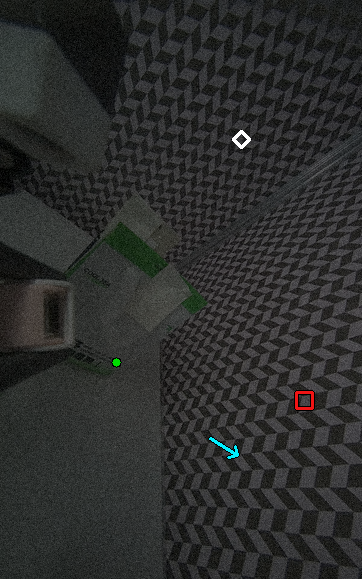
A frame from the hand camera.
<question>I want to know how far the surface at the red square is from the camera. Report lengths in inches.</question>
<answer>Approximately 14 inches</answer>
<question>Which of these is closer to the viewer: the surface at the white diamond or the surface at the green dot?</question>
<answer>The surface at the green dot</answer>
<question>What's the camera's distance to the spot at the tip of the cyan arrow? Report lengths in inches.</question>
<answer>Approximately 15 inches</answer>
